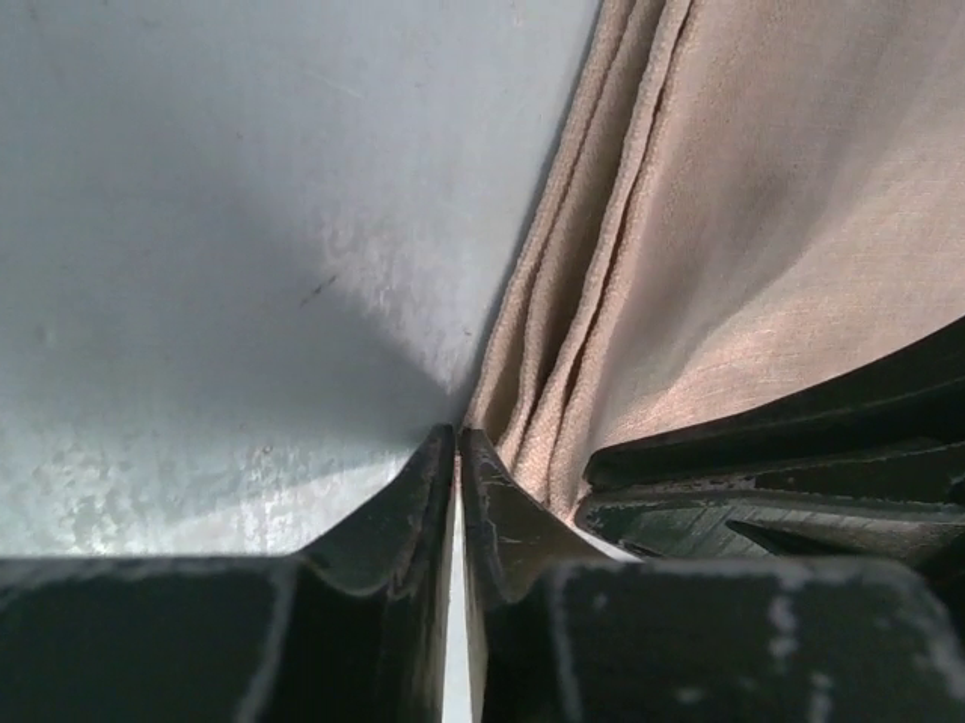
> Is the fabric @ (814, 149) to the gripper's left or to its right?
right
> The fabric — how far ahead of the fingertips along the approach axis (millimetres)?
65 mm
